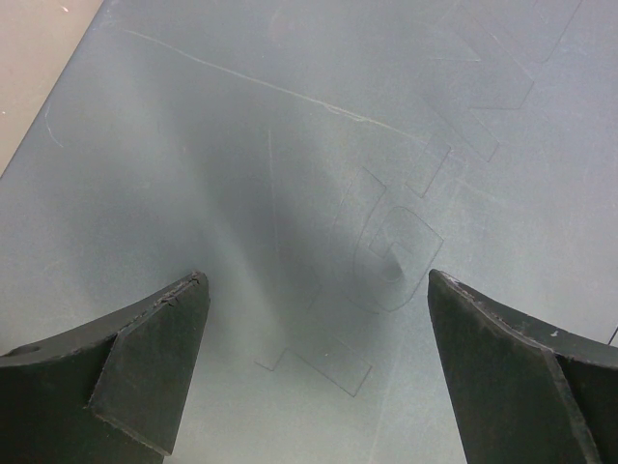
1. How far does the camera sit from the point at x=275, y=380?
Its depth is about 6.3 in.
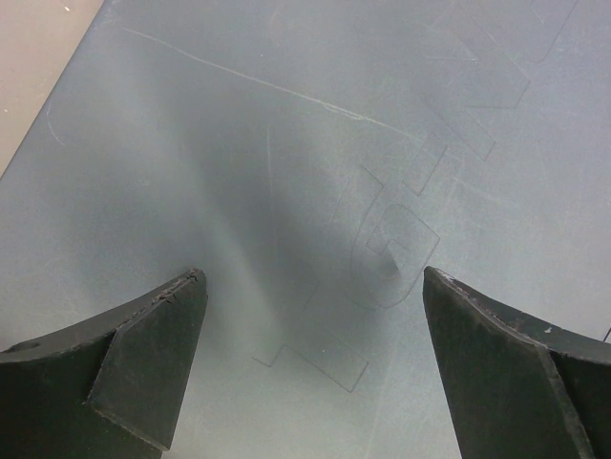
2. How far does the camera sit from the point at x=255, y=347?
Its depth is about 6.2 in.
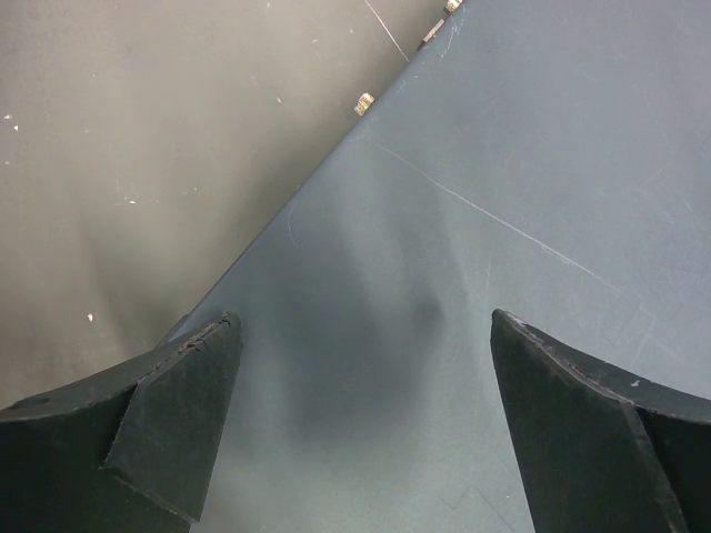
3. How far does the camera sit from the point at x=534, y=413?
Its depth is about 4.3 in.
